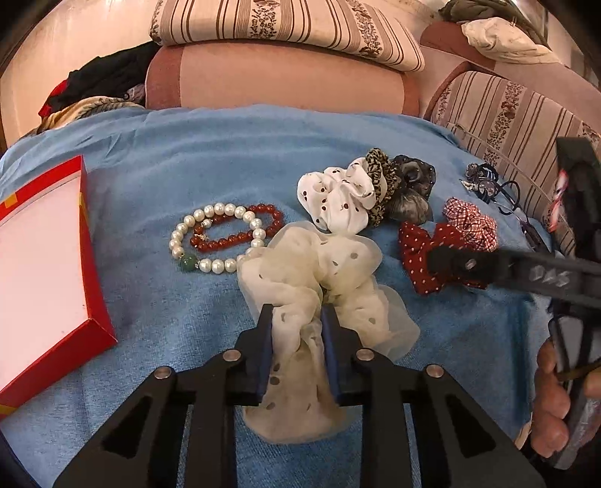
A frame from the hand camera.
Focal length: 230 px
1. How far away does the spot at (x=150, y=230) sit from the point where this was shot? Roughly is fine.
Close to 6 inches.
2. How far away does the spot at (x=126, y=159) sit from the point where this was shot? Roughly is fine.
Close to 9 inches.
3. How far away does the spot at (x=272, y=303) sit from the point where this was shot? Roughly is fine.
Close to 5 inches.
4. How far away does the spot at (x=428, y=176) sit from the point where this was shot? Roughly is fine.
Close to 9 inches.
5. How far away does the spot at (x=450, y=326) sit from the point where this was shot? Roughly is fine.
Close to 6 inches.
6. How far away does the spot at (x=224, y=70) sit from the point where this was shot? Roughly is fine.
Close to 15 inches.
